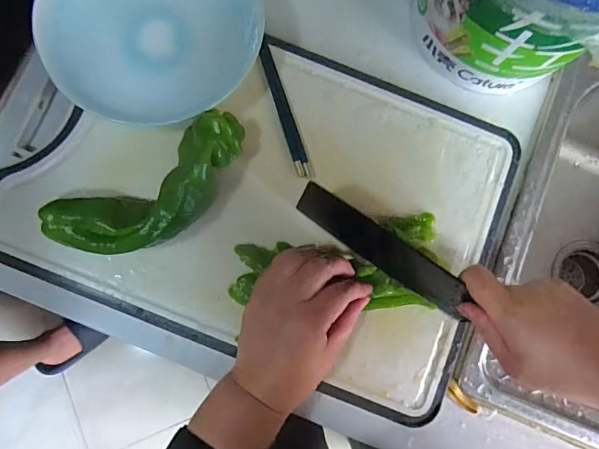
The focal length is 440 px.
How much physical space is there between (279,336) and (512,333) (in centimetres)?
16.5

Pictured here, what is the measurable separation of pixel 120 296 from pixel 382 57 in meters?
0.353

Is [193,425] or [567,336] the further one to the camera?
[193,425]

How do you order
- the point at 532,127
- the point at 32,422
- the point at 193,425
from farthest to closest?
1. the point at 32,422
2. the point at 532,127
3. the point at 193,425

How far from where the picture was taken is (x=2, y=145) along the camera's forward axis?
422 millimetres

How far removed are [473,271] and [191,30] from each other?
1.096 feet

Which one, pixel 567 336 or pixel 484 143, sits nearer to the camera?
pixel 567 336

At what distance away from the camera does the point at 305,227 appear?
1.342ft

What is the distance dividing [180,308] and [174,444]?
11.3 centimetres

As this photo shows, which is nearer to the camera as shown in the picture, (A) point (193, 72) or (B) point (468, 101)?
(A) point (193, 72)

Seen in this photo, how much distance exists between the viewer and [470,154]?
0.435m

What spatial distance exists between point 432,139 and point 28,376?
120.7cm

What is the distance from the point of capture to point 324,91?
1.426 feet

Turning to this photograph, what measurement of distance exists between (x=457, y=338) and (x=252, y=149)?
259 millimetres

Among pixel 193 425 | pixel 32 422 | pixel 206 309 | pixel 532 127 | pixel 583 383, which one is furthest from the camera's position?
pixel 32 422

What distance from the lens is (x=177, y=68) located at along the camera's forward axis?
420mm

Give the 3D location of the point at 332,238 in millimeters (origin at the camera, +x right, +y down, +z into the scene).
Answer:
(31, 13, 410)

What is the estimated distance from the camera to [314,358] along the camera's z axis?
339mm

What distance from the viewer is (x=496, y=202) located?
0.429 m

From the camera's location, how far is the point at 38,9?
0.388 m

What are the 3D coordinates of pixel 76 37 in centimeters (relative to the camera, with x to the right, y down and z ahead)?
(-20.1, -16.8, 39.9)

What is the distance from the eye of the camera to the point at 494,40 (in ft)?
1.237

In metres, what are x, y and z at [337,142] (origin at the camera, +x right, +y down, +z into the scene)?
(0.036, -0.079, 0.425)
